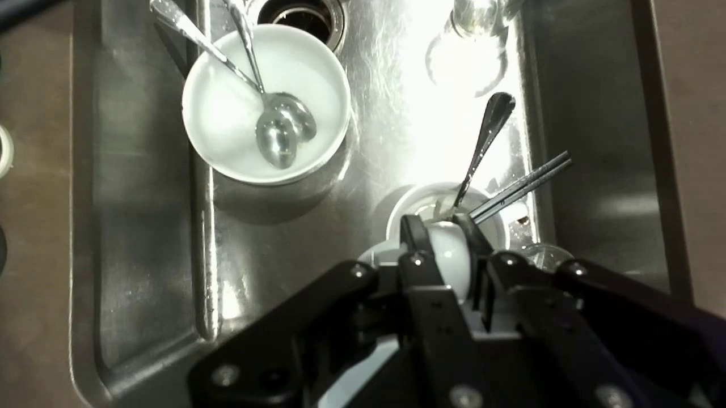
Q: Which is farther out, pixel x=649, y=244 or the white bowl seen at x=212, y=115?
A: the white bowl seen at x=212, y=115
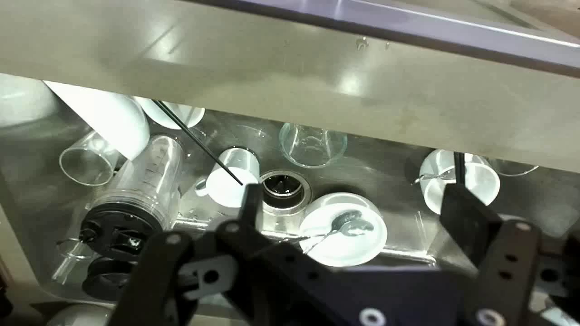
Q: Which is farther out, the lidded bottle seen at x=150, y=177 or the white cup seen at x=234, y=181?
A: the white cup
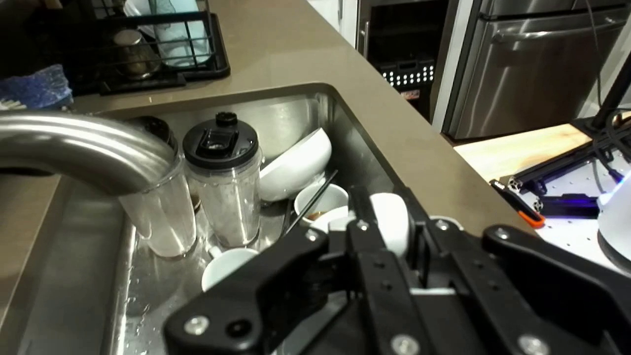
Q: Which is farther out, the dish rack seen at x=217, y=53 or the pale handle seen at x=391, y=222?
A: the dish rack
